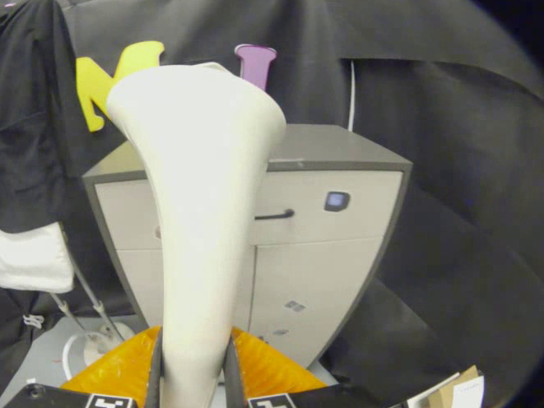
Do you think the spot at column 127, row 382 or the spot at column 107, row 407 is closer to the camera?
=> the spot at column 107, row 407
Do you think the spot at column 126, row 383 or the spot at column 248, row 362 is closer to the camera?
=> the spot at column 126, row 383
Do you think the spot at column 146, row 382 or the spot at column 106, row 401 is closer to the camera?
=> the spot at column 106, row 401
In this picture, how far from the camera is the spot at column 139, row 391? Use cm.
=> 6.3 centimeters
